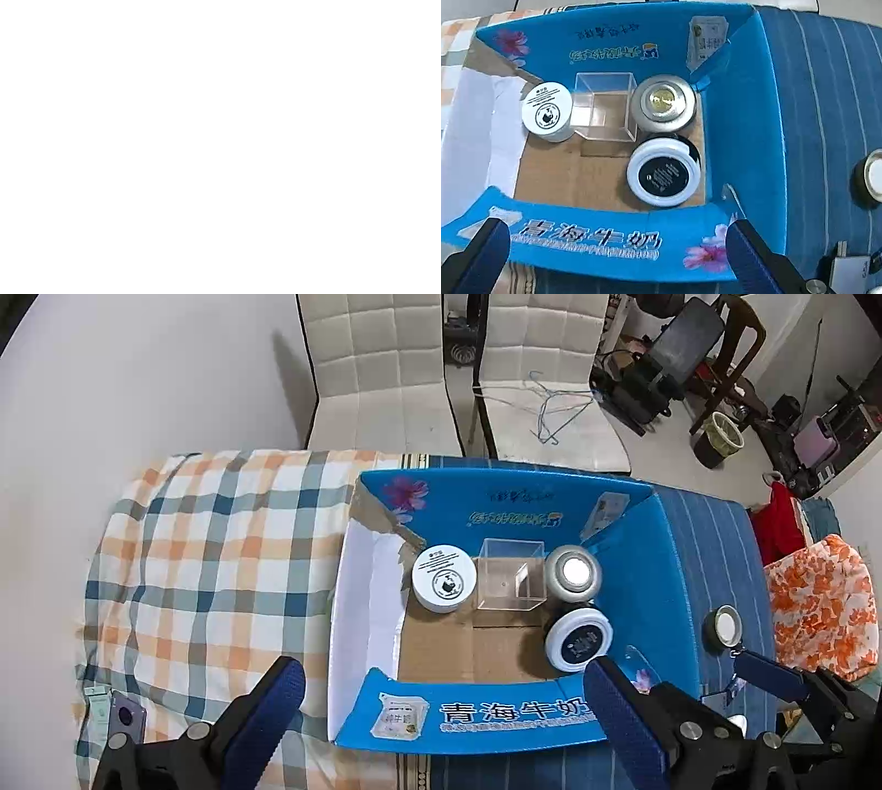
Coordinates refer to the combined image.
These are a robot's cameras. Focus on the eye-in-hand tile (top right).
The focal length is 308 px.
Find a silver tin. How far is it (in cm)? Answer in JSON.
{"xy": [665, 104], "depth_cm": 29.9}
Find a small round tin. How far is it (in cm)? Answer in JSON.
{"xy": [878, 174], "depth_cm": 25.8}
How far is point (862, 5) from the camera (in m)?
1.022
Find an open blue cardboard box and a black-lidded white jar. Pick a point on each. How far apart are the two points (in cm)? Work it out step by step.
Open blue cardboard box: pixel (603, 34), depth: about 31.4 cm
Black-lidded white jar: pixel (662, 174), depth: about 28.7 cm
Offset in the image plane: about 15.5 cm
Depth offset = 31.4 - 28.7 = 2.7 cm
Total distance = sqrt(offset in the image plane^2 + depth offset^2) = sqrt(15.5^2 + 2.7^2) = 15.7 cm
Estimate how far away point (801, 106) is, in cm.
32.0
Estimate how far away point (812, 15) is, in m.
0.344
